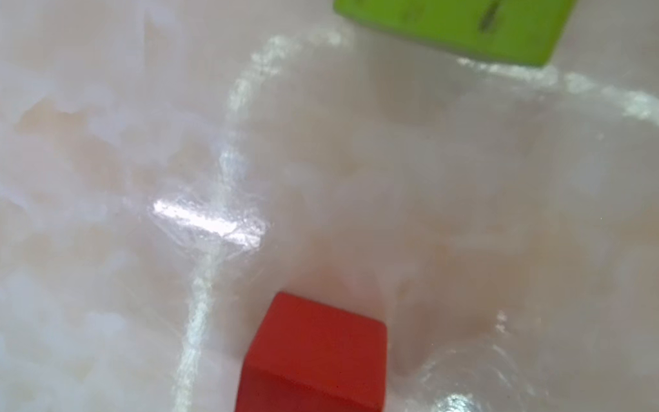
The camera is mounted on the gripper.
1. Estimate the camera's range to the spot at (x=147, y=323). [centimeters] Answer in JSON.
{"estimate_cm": 12.1}
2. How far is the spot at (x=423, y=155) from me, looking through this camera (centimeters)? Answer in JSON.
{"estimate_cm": 10.0}
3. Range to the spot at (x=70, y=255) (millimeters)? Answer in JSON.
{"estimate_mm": 118}
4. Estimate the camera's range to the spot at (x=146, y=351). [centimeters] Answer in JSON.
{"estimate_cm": 12.4}
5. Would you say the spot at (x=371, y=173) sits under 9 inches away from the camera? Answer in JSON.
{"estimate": true}
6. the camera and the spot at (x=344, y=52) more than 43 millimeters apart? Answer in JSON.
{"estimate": true}
